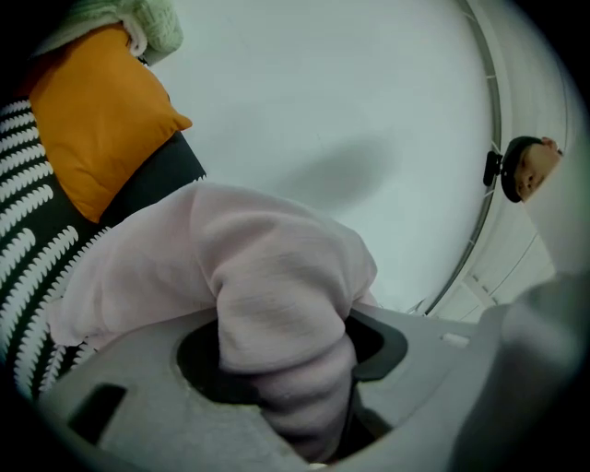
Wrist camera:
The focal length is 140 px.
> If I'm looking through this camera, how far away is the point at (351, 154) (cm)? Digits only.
43.5
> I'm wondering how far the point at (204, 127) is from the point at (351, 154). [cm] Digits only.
48.1
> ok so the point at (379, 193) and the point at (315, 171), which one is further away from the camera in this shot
point at (379, 193)
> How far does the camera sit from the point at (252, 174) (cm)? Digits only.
41.1
